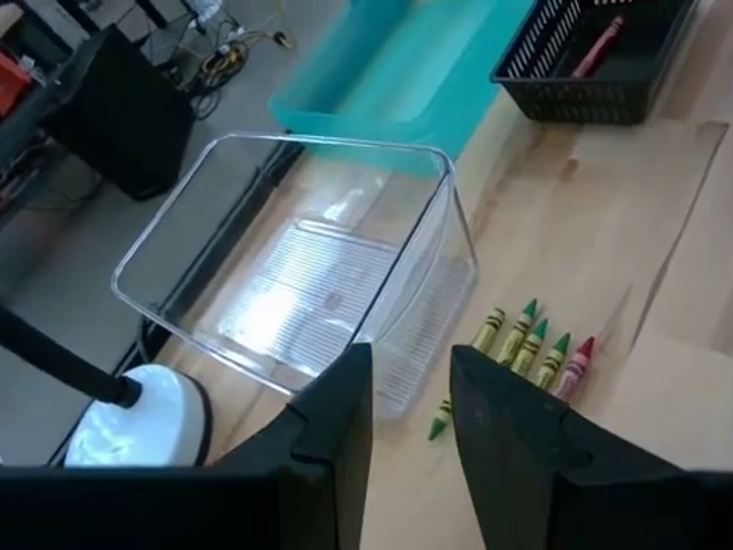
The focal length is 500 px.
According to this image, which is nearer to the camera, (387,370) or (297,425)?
(297,425)

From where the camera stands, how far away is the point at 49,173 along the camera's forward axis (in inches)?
110.78

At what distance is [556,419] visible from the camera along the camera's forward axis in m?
0.071

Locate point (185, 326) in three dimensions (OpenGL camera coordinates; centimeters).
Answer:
(-17.0, -4.8, -46.5)

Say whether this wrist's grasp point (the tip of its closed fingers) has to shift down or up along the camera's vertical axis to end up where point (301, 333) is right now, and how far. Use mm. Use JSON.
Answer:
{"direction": "down", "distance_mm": 27}

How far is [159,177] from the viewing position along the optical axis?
2.373 m

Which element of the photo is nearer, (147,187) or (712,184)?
(712,184)

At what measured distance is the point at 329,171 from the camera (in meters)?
0.482

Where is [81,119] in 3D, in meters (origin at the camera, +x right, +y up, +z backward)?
(-1.216, 0.661, -2.101)

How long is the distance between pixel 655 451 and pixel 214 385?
12.45 inches

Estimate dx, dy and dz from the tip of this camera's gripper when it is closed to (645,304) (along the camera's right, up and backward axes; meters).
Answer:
(0.149, 0.003, -0.171)

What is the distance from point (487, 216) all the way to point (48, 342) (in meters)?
0.326

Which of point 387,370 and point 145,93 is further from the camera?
point 145,93

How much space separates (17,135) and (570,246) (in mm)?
2851

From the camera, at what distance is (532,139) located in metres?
0.384

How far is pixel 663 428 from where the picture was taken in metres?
0.245

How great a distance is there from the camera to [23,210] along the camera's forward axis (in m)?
3.092

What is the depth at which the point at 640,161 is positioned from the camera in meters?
0.330

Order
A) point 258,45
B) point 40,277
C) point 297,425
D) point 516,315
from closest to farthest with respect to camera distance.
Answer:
point 297,425 < point 516,315 < point 40,277 < point 258,45

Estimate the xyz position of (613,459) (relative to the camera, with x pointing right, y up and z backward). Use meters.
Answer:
(0.030, -0.023, -0.060)

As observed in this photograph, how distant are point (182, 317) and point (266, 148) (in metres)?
0.191

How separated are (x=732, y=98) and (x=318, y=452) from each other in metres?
0.385

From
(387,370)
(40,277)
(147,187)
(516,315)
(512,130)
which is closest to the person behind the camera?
(516,315)

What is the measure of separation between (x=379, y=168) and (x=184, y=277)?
0.213 meters

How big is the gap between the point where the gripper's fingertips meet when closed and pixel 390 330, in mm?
242

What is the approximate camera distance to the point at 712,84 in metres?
0.334

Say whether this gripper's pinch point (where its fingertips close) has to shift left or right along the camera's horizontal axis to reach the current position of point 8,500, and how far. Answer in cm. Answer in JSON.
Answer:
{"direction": "left", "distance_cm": 3.6}
